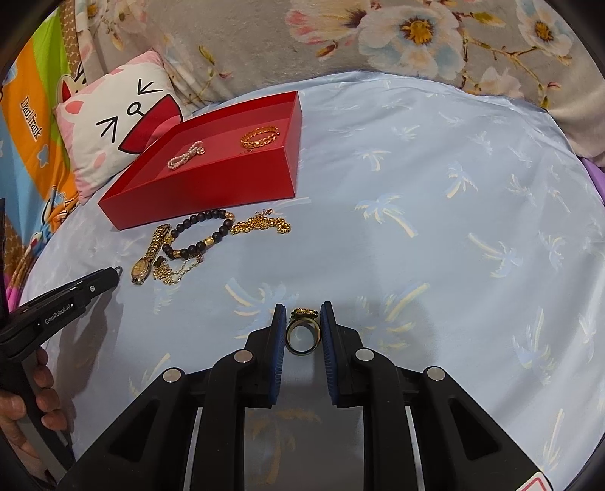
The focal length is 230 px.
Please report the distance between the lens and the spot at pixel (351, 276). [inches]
Maybe 5.6in.
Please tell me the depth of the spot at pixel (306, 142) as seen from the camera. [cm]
Maybe 27.8cm.
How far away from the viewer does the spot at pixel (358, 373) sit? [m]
I'd say 0.071m.
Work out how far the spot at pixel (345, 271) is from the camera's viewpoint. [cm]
Roughly 14.6cm.
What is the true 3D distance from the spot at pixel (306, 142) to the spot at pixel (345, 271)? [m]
roughly 0.204m
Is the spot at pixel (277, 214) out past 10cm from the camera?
Yes
